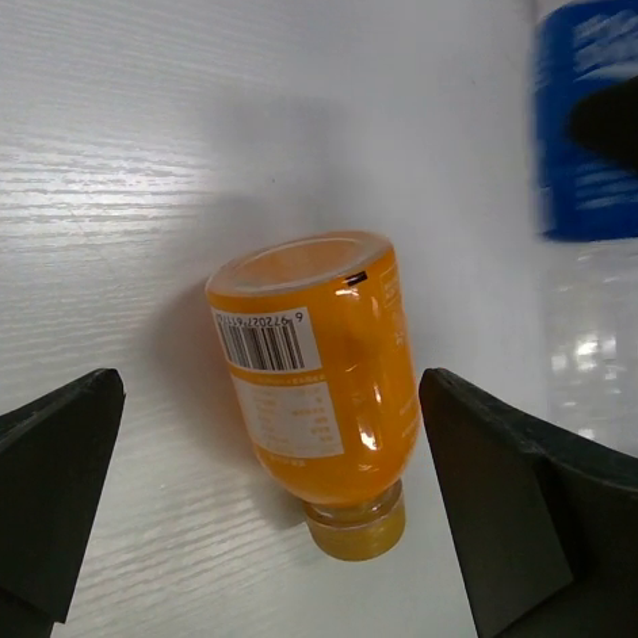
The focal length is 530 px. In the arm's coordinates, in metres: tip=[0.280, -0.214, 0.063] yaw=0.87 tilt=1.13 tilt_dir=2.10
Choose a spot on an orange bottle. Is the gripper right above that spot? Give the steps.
Orange bottle: pixel (320, 379)
Spot straight below the gripper: (239, 379)
Offset right in the picture: about 0.017 m
Offset up in the picture: about -0.001 m
Picture right, in the arm's axes = (cos(yaw), sin(yaw)) = (cos(0.87), sin(0.87)) = (0.645, 0.764)
Picture up, in the arm's axes = (-sin(yaw), cos(yaw)) = (-0.764, 0.645)
Move = offset right * picture right + offset up * picture up = 0.017 * (0.645, 0.764) + (-0.001) * (-0.764, 0.645) = (0.012, 0.012) m
New position = tip + move = (0.280, -0.214) + (0.012, 0.012) = (0.292, -0.202) m
Length of the move = sqrt(0.012^2 + 0.012^2) = 0.017 m
Lined up (within 0.02 m)? 0.017 < 0.02, so yes
